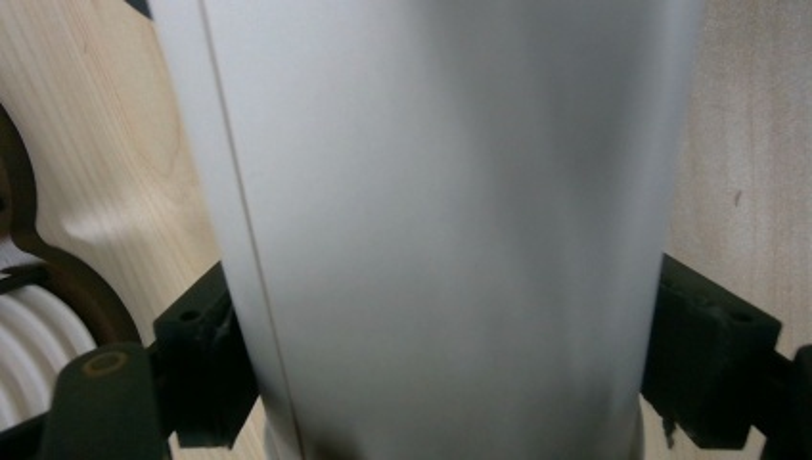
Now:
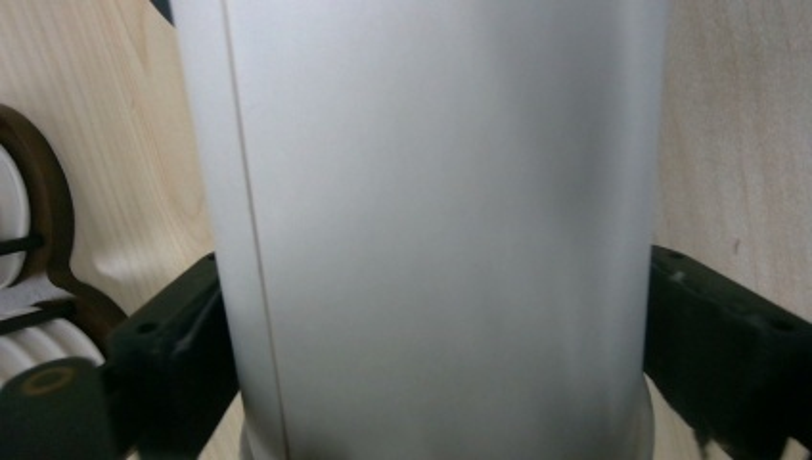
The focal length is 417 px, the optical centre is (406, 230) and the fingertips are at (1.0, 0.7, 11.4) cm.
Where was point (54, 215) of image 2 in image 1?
[10, 175]
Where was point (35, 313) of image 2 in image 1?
[3, 280]
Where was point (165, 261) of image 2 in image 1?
[140, 223]
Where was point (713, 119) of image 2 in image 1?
[725, 61]
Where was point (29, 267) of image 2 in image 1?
out of view
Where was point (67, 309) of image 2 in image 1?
[39, 275]
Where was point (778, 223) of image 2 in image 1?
[783, 173]
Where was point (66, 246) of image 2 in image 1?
[29, 208]
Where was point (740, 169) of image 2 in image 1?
[749, 116]
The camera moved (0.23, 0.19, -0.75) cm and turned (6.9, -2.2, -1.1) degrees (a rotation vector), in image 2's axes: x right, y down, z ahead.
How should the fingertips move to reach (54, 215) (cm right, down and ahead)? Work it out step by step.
In image 1: (10, 175)
Lens distortion: small, but the shift is too small to rely on once the turn is undone
Depth: about 20.0 cm
Right of the camera: about -17.1 cm
Down from the camera: about -0.7 cm
Offset = (right, down, depth) - fingertips = (-17.1, -0.7, 20.0) - (1.0, 0.7, 11.4) = (-18.1, -1.4, 8.6) cm
Is that point where the fingertips would close? no
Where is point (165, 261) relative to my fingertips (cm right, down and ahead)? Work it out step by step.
In image 1: (140, 223)
Lens distortion: small
Corrected for the turn = (140, 223) rotated by (-6.9, 2.2, 1.1) degrees = (161, 268)
Disparity in y = 268 - 261 = 7 px, too small to triangulate
Depth: about 19.5 cm
Right of the camera = (x - centre x) * depth / focal length = (165 - 406) * 19.5 / 417 = -11.3 cm
Down from the camera = (y - centre y) * depth / focal length = (261 - 230) * 19.5 / 417 = 1.4 cm
Offset = (right, down, depth) - fingertips = (-11.3, 1.4, 19.5) - (1.0, 0.7, 11.4) = (-12.3, 0.7, 8.1) cm
Is that point where the fingertips would close? no
